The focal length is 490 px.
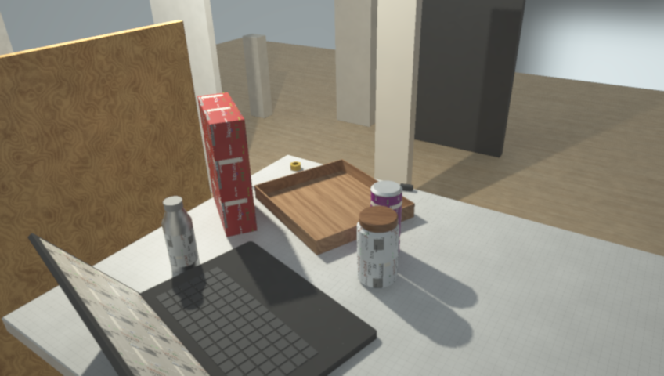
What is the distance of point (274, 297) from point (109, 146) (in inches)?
27.49

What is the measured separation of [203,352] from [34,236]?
10.55 inches

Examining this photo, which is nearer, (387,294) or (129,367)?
(129,367)

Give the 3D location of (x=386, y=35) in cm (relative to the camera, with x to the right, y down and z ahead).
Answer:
(23.9, -66.8, 215.3)

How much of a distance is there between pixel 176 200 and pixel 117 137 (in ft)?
1.731

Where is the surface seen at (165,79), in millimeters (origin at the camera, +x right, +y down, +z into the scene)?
(-442, -288, 1304)

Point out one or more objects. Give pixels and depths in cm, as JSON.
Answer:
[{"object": "jar", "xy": [377, 247], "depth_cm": 75.3}, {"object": "box", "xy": [228, 163], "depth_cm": 87.5}, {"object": "laptop", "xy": [212, 318], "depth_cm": 72.8}, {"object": "bottle", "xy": [179, 236], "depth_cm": 80.9}]

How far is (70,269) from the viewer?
0.615 metres

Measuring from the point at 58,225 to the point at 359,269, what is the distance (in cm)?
77.6

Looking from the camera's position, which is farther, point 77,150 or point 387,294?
point 77,150

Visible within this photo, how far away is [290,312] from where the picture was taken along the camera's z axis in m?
0.735

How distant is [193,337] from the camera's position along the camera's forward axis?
69.5cm

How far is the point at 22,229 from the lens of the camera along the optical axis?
1087 millimetres

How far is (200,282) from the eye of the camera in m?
0.803

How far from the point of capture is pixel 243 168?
2.916ft

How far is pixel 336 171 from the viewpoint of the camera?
1170 millimetres

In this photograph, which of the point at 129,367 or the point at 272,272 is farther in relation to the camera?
the point at 272,272

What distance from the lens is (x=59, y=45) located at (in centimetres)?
106.2
